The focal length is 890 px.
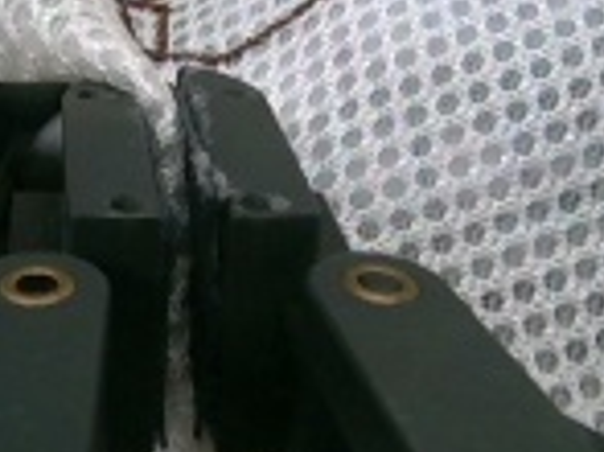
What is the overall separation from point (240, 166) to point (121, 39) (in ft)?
0.110

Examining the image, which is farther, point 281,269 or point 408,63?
point 408,63

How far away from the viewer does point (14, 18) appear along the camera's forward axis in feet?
0.357

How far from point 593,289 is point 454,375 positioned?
0.047 m

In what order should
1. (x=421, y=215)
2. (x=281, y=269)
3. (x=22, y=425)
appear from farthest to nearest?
1. (x=421, y=215)
2. (x=281, y=269)
3. (x=22, y=425)

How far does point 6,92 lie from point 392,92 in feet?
0.163

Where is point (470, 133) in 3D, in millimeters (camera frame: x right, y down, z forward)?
(18, -11, 107)

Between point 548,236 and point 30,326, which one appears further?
point 548,236

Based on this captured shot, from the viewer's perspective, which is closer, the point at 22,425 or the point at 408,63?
the point at 22,425

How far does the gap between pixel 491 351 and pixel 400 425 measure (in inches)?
0.44

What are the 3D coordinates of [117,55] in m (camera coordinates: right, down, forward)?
(-0.022, -0.020, 0.104)

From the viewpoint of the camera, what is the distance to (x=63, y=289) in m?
0.070

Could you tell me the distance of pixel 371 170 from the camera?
0.105 metres

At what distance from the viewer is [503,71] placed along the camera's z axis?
0.356 feet

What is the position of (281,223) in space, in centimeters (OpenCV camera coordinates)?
(-0.2, 0.0, 7.9)

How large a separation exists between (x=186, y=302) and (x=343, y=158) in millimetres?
27

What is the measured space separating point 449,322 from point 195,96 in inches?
1.56

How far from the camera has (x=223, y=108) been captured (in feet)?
0.313

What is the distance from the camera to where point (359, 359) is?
0.222ft

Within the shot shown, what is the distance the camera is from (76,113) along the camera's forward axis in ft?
0.307

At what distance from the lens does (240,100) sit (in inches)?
3.85

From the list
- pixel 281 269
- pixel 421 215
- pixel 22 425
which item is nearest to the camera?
pixel 22 425

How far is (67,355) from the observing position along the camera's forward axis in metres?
0.063
